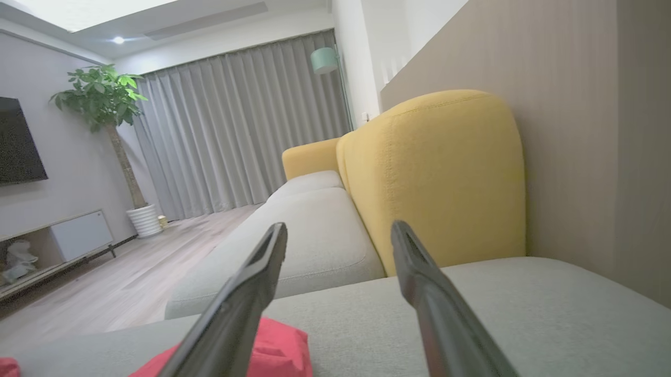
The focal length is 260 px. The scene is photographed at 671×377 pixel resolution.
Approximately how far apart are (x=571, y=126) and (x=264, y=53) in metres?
3.818

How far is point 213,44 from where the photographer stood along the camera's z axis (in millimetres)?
3300

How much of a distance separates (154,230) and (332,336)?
3609 millimetres

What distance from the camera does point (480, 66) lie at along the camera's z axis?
631mm

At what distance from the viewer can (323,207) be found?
3.626 ft

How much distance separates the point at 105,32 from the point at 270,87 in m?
1.883

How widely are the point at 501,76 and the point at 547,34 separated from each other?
0.137 meters

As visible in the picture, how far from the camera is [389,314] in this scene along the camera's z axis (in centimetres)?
34.4

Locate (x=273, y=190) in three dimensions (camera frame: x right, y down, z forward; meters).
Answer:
(-0.923, -0.279, 3.799)

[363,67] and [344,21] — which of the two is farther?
[344,21]

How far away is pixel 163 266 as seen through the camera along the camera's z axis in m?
1.913

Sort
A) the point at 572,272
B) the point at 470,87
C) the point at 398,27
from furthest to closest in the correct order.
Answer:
the point at 398,27, the point at 470,87, the point at 572,272

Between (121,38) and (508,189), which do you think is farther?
(121,38)

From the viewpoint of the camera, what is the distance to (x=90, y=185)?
105.52 inches

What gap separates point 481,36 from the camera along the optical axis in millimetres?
599

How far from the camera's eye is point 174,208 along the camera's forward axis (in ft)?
12.429

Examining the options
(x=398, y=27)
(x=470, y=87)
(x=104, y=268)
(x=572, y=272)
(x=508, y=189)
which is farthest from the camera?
(x=104, y=268)

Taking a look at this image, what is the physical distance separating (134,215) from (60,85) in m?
1.528

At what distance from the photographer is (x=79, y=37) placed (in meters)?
2.687

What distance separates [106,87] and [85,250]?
173.8 cm

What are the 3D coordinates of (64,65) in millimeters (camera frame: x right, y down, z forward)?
(-2887, -1535, 2564)

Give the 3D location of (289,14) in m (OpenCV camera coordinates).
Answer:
(-0.606, -2.519, 3.272)
